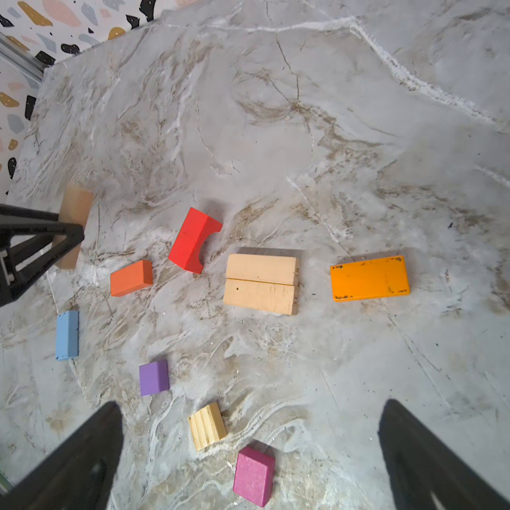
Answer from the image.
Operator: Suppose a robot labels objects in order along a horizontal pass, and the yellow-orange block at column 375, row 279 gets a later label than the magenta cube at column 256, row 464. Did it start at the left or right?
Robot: left
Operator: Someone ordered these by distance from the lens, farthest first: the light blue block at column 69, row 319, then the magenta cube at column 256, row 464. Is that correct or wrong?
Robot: correct
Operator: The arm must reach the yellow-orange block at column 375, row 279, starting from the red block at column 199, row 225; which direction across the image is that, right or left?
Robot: right
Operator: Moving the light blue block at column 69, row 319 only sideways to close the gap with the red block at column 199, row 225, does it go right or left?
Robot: right
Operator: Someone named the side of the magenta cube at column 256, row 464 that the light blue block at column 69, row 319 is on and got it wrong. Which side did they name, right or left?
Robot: right
